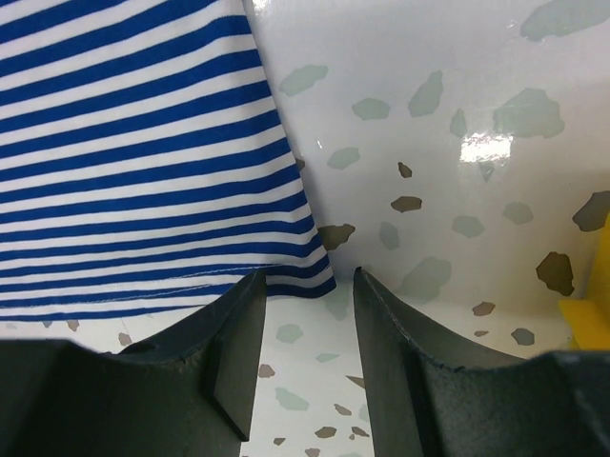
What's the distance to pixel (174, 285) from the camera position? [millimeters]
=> 174 mm
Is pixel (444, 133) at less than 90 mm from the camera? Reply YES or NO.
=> NO
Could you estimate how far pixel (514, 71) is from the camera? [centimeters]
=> 10.6 cm
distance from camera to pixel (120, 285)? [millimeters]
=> 182 mm
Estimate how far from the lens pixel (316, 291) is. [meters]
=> 0.157 m
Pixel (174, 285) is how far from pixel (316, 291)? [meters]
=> 0.068 m
